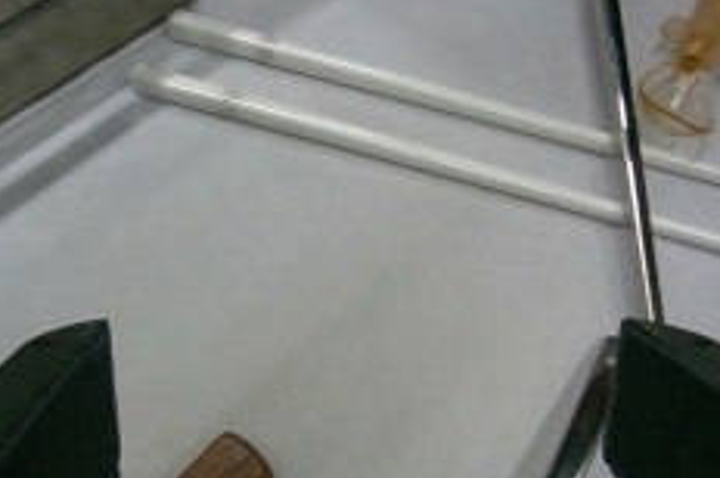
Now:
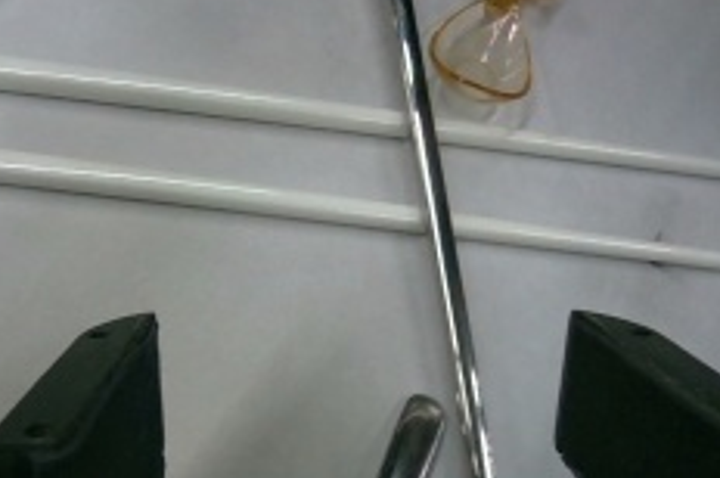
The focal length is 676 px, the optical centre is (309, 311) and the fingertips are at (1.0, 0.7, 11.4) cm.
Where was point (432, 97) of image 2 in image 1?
[638, 126]
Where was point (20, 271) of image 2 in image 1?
[326, 203]
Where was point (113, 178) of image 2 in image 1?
[396, 148]
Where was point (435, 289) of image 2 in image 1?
[633, 264]
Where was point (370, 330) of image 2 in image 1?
[579, 286]
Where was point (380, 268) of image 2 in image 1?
[586, 244]
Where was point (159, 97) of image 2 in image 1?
[430, 97]
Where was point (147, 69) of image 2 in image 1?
[419, 76]
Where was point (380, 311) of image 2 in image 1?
[586, 274]
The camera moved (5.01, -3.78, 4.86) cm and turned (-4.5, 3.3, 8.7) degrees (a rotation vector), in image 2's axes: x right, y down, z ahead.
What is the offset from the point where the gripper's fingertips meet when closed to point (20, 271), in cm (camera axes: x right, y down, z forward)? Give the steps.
Same point in image 1: (326, 203)
Lens distortion: small
Corrected for the turn = (326, 203) rotated by (4.5, -3.3, -8.7) degrees = (266, 149)
Disparity in x = 266 - 20 = 246 px
Pixels from centre = 266 - 309 = -43 px
Depth = (focal length · move right - pixels from centre · move ahead) / disparity = (676 · 5.01 - (-43) · 4.86) / 246 = (3386.76 - (-208.98)) / 246 = 3595.74 / 246 = 14.6 cm
Right of the camera = (x - centre x) · depth / focal length = (20 - 309) · 14.6 / 676 = -6.2 cm
Down from the camera = (y - centre y) · depth / focal length = (271 - 311) · 14.6 / 676 = -0.9 cm
Offset = (right, down, depth) - fingertips = (-6.2, -0.9, 14.6) - (1.0, 0.7, 11.4) = (-7.2, -1.6, 3.2) cm
Is that point where the fingertips would close? no
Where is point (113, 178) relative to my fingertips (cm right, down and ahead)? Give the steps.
Same point in image 1: (396, 148)
Lens distortion: small
Corrected for the turn = (396, 148) rotated by (4.5, -3.3, -8.7) degrees = (328, 83)
Disparity in x = 328 - 113 = 215 px
Pixels from centre = 328 - 309 = 19 px
Depth = (focal length · move right - pixels from centre · move ahead) / disparity = (676 · 5.01 - 19 · 4.86) / 215 = (3386.76 - 92.34) / 215 = 3294.42 / 215 = 15.3 cm
Right of the camera = (x - centre x) · depth / focal length = (113 - 309) · 15.3 / 676 = -4.4 cm
Down from the camera = (y - centre y) · depth / focal length = (178 - 311) · 15.3 / 676 = -3.0 cm
Offset = (right, down, depth) - fingertips = (-4.4, -3.0, 15.3) - (1.0, 0.7, 11.4) = (-5.4, -3.7, 3.9) cm
Is that point where the fingertips would close? no
